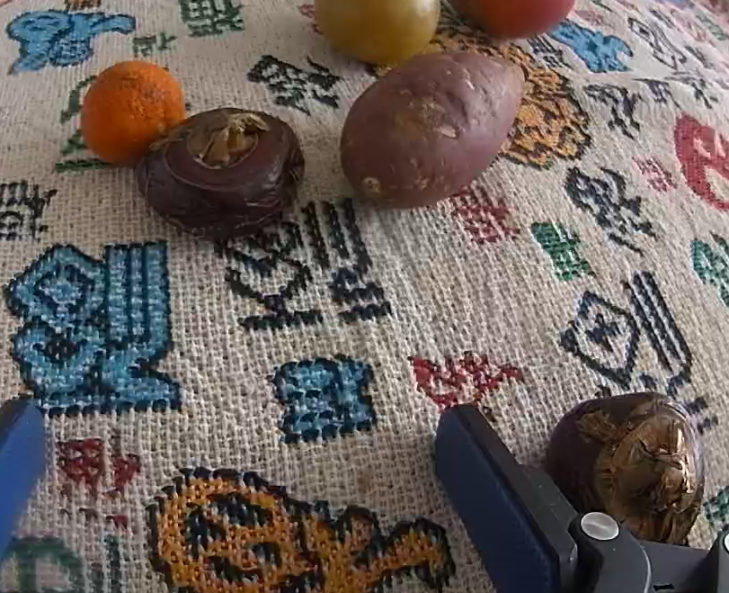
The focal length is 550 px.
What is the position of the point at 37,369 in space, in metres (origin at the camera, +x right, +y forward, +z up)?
(-0.076, 0.113, -0.018)

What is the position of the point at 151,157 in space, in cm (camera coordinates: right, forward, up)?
(-5.5, 13.4, 3.7)

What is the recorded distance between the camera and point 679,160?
21.3 cm

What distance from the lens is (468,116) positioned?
0.141 meters

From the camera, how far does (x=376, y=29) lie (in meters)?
0.184

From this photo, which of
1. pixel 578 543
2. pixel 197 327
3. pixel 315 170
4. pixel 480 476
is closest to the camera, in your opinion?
pixel 578 543

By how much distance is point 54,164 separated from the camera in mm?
150

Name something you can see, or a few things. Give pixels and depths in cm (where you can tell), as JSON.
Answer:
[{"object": "dark water chestnut", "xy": [220, 173]}, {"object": "patterned tablecloth", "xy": [152, 295], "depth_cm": 13.1}, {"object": "yellow-green fruit", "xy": [376, 3], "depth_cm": 17.8}, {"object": "sweet potato", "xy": [432, 129], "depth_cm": 13.6}]

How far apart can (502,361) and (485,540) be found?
56 mm

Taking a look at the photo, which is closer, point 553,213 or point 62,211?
point 62,211

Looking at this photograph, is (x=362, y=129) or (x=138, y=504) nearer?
(x=138, y=504)

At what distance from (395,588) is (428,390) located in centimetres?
4.6

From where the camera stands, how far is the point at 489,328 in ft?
0.473

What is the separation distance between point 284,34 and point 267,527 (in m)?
0.185

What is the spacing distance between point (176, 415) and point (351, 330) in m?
0.046

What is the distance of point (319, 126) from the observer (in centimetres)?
17.5

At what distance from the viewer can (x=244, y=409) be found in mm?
119

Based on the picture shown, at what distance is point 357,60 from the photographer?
8.15 inches
